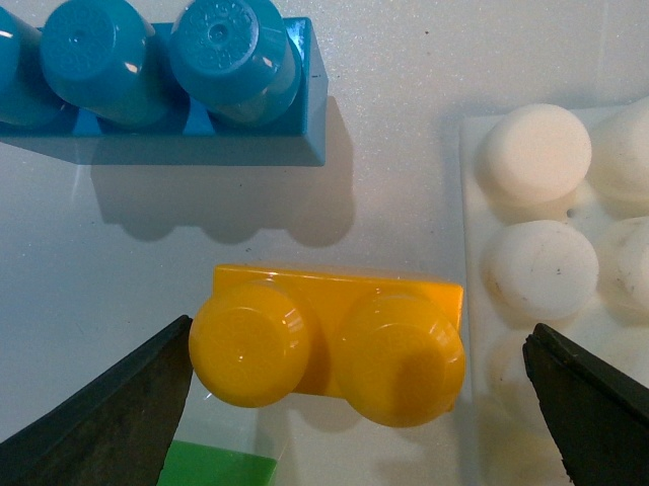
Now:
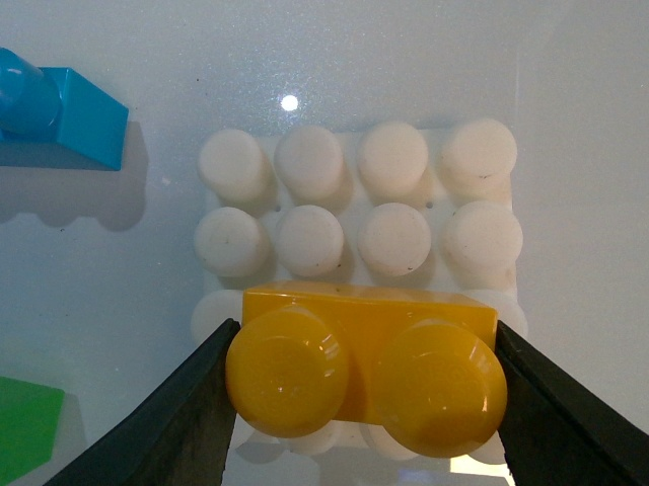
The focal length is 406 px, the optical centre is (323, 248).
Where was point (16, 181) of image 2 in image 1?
[168, 184]
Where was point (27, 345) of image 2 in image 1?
[211, 402]
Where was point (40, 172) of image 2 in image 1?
[200, 171]
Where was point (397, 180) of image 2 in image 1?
out of view
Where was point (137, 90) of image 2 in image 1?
[329, 51]
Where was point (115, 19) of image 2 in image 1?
out of view
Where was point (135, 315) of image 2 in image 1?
hidden
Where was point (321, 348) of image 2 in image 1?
moved
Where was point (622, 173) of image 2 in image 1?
out of view
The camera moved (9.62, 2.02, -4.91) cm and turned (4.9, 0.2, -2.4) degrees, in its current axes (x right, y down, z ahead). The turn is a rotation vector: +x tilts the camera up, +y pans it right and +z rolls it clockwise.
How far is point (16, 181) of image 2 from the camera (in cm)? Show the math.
Match in image 1: (168, 184)
Lens distortion: small
Corrected for the turn = (168, 184) rotated by (-4.9, -0.2, 2.4) degrees = (170, 213)
Disparity in x = 170 - 16 = 154 px
Pixels from centre = 170 - 323 = -153 px
Depth = (focal length * move right - pixels from centre * move ahead) / disparity = (406 * 9.62 - (-153) * (-4.91)) / 154 = (3905.72 - 751.23) / 154 = 3154.49 / 154 = 20.5 cm
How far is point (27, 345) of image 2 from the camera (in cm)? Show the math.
Match in image 1: (211, 402)
Lens distortion: small
Corrected for the turn = (211, 402) rotated by (-4.9, -0.2, 2.4) degrees = (198, 438)
Disparity in x = 198 - 27 = 171 px
Pixels from centre = 198 - 323 = -125 px
Depth = (focal length * move right - pixels from centre * move ahead) / disparity = (406 * 9.62 - (-125) * (-4.91)) / 171 = (3905.72 - 613.75) / 171 = 3291.97 / 171 = 19.3 cm
